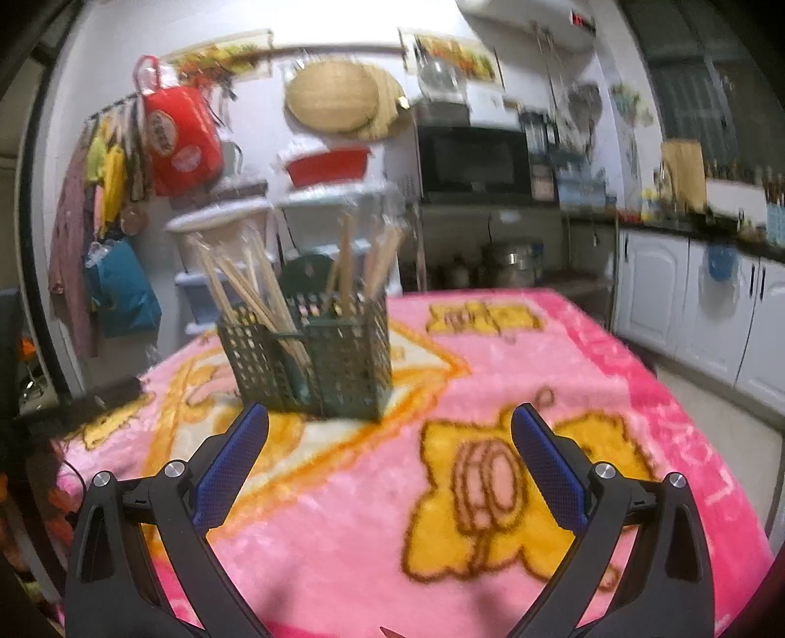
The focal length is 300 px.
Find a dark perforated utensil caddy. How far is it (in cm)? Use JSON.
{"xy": [347, 380], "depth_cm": 27.8}
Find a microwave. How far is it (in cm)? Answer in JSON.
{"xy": [437, 165], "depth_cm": 84.0}
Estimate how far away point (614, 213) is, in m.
1.147
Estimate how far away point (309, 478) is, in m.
0.218
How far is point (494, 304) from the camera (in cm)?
59.7
